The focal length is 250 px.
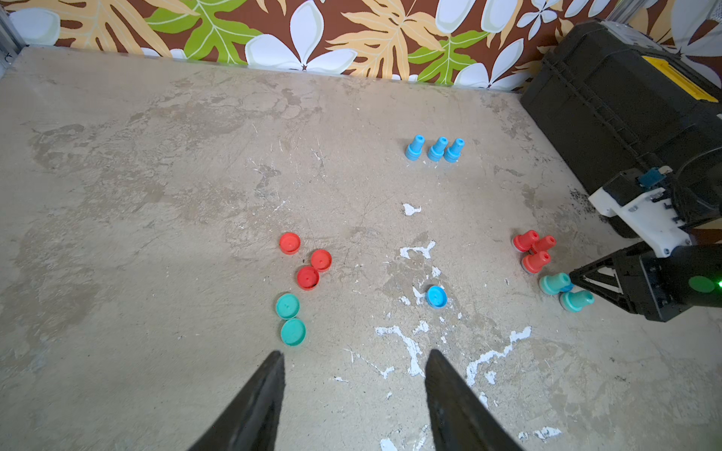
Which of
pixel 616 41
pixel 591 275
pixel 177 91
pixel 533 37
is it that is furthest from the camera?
pixel 533 37

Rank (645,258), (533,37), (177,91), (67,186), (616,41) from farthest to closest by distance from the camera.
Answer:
1. (533,37)
2. (616,41)
3. (177,91)
4. (67,186)
5. (645,258)

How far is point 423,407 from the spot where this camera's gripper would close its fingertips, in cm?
22.8

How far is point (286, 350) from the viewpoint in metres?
0.265

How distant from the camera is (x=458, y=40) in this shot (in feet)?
1.896

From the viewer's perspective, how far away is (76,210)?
0.288m

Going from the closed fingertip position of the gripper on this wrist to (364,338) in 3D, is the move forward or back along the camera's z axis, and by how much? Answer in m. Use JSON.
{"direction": "forward", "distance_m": 0.192}

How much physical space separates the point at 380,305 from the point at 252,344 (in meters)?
0.147

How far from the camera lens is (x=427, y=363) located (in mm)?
93

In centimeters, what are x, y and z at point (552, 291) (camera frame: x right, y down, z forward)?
(28.1, 9.4, 36.4)

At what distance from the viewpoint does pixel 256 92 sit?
0.455m

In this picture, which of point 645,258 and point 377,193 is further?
point 377,193

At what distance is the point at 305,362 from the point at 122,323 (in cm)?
18.2

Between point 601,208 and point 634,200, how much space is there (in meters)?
0.031

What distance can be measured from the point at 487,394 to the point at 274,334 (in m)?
0.246

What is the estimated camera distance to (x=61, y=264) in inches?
10.19

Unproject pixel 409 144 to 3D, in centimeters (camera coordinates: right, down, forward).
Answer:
(9.8, -13.7, 47.7)

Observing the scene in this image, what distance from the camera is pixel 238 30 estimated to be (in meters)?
0.472

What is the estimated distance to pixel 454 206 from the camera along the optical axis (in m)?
0.420

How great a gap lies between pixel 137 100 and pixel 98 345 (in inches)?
13.19

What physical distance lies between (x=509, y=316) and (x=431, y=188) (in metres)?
0.211

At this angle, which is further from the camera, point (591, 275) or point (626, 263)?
point (591, 275)

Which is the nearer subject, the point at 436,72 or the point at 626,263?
the point at 626,263

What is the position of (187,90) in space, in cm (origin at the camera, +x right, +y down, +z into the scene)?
(-28.3, -20.5, 42.1)

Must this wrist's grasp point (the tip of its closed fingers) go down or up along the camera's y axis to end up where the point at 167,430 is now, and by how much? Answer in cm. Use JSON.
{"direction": "down", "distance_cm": 11.7}

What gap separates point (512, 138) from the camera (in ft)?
1.846

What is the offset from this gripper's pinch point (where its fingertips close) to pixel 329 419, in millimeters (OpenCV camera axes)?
(-27, 129, 149)
